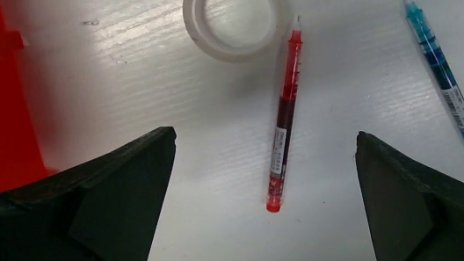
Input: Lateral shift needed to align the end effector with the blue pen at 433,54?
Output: 9.7 centimetres to the right
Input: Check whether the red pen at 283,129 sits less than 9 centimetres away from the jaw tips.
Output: yes
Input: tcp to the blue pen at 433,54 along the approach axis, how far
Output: 6.7 centimetres
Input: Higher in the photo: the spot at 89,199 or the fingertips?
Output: the fingertips
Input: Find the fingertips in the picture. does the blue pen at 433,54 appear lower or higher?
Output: higher
